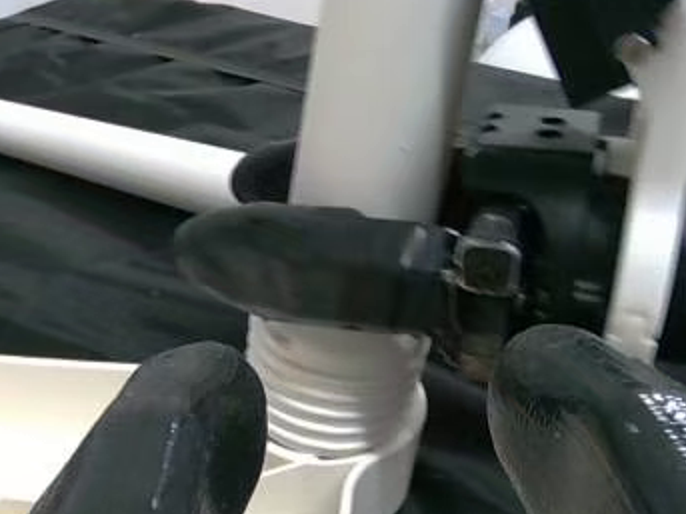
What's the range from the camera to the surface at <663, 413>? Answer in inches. 2.8 in.
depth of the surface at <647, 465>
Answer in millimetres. 66 mm.
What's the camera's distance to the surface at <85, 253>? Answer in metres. 0.369 m.
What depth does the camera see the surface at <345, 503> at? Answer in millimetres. 215 mm.
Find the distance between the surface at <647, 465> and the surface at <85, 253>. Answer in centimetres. 33.5 cm.
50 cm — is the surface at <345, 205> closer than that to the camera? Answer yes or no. Yes.
